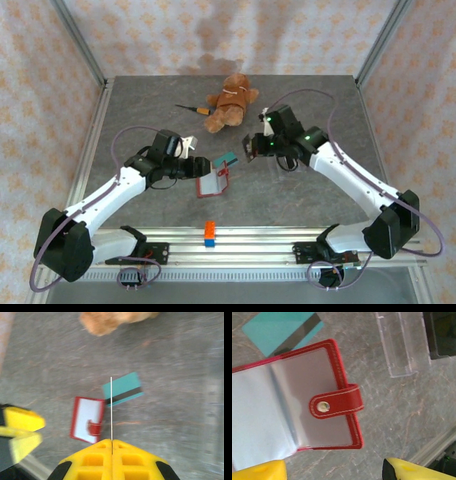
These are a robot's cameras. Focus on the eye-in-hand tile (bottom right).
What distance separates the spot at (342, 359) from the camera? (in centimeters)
26 cm from the camera.
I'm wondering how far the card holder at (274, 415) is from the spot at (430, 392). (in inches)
About 14 in, straight-line.
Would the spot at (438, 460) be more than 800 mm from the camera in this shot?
nope
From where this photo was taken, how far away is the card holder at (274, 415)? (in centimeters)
It's roughly 19 cm from the lens.
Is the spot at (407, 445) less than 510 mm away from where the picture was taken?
yep
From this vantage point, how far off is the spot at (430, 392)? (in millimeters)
Approximately 434 mm.
